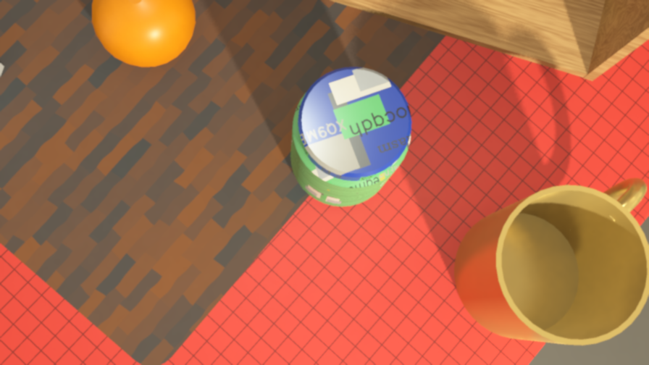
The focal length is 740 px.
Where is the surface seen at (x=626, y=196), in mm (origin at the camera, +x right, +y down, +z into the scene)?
(176, 8, 430)

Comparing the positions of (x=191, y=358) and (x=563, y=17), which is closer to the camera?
(x=191, y=358)

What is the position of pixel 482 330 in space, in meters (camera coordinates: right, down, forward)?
(0.106, 0.099, 0.497)

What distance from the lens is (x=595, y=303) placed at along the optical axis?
0.46m

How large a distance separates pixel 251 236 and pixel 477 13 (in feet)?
0.74

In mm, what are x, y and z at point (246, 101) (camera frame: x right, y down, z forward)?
(-54, -57, 514)

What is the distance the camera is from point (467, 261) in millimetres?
468

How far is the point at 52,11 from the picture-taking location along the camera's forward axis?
1.697ft

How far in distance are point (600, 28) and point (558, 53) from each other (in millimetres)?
35

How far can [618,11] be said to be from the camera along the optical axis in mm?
499

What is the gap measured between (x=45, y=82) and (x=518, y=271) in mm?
349

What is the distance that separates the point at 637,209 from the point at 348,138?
0.778ft

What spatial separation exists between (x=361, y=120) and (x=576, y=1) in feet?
0.74

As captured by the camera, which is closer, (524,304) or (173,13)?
(173,13)

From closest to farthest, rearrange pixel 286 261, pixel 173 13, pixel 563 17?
pixel 173 13 → pixel 286 261 → pixel 563 17

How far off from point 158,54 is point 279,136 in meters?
0.10

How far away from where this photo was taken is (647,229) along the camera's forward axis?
3.928 ft

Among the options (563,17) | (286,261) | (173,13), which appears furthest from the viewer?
(563,17)

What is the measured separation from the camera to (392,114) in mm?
413

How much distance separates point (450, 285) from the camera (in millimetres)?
501

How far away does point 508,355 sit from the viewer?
0.49 m

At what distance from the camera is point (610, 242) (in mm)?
448
